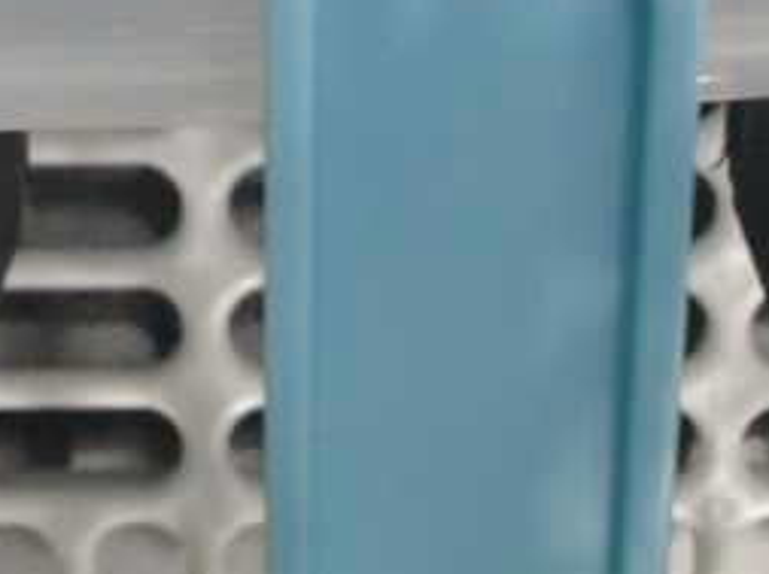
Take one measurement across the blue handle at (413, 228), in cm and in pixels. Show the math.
Real size ≈ 2.4 cm
Edges: (269, 227), (682, 231)
Size in pixels = √((682 - 269)² + (231 - 227)²) = 413 px
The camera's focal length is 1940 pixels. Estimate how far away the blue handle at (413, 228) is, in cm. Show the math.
Depth = focal length · real size / size in pixels = 1940 · 2.4 / 413 = 11.3 cm
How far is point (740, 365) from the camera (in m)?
0.21
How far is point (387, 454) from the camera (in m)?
0.12
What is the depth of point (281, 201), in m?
0.11
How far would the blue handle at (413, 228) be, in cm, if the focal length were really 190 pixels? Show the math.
Depth = focal length · real size / size in pixels = 190 · 2.4 / 413 = 1.1 cm
